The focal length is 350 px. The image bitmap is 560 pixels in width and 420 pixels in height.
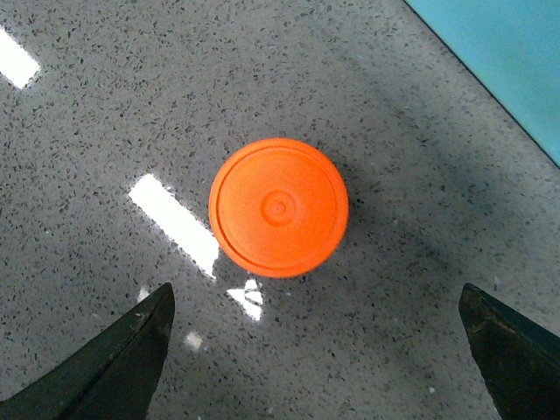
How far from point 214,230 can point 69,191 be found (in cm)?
12.5

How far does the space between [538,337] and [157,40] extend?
207 millimetres

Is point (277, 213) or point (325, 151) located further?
point (325, 151)

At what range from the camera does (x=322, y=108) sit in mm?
188

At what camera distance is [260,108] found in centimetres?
18.8

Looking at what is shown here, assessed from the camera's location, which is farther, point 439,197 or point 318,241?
point 439,197

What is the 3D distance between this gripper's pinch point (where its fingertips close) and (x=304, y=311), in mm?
96

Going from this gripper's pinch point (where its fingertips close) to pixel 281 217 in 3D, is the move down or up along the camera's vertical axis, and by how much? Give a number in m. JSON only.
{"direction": "up", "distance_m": 0.022}

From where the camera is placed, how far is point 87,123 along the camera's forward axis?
19.0 centimetres

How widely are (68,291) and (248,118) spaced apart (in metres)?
0.138

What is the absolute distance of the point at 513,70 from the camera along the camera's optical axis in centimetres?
15.8

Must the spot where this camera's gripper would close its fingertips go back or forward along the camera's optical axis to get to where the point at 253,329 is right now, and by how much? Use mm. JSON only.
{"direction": "forward", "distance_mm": 91}

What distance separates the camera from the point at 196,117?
0.620 feet

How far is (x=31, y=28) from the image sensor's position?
0.189 metres

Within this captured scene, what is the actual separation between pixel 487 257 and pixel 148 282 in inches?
7.37

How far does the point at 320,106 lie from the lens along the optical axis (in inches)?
7.40

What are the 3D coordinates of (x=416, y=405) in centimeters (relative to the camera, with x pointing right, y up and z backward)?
(7.5, -10.6, -19.1)

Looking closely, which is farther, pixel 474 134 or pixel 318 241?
pixel 474 134

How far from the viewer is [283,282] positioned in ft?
0.624

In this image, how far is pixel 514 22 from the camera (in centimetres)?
13.8

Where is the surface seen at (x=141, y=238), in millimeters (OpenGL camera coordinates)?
(-77, -13, -191)

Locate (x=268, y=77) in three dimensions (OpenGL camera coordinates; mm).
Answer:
(-7, 74, -188)

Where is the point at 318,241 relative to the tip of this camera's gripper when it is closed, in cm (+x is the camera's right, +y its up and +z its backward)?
(0.4, 1.4, -1.1)

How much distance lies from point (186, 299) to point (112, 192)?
0.236ft

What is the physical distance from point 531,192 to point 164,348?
0.652ft
